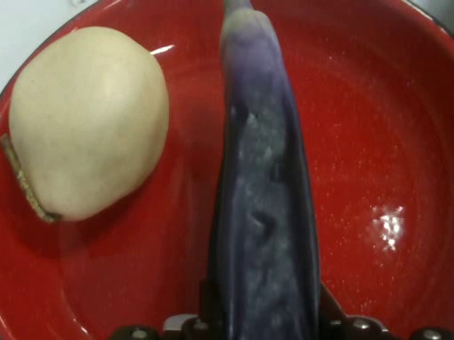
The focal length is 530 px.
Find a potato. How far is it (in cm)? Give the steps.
Pixel: (88, 122)
Edge pixels: (12, 167), (163, 72)
Apparent size = sqrt((163 - 12)**2 + (167 - 72)**2) = 178 px
Physical size ~ 8.1 cm
Depth = focal length * physical size / apparent size = 530 * 8.1 / 178 = 24.1 cm
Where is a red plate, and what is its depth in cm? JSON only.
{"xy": [127, 266], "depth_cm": 26.2}
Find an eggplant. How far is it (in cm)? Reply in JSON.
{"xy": [267, 257], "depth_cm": 16.0}
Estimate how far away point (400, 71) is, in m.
0.26
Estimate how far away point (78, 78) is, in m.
0.23
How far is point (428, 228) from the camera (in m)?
0.24
